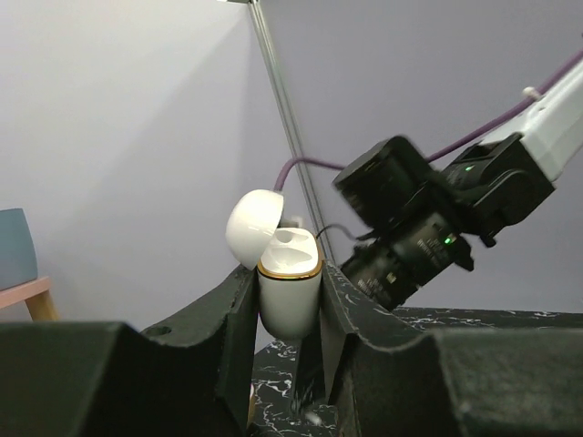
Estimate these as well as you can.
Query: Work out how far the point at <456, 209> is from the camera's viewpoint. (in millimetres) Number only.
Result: 287
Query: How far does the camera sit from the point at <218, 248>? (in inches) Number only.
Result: 34.1
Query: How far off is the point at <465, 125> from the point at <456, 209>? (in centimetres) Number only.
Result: 57.0
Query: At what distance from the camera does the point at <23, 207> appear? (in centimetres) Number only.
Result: 60.0
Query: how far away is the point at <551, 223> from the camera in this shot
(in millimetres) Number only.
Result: 706
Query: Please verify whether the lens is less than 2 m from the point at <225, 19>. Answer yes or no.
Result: Yes
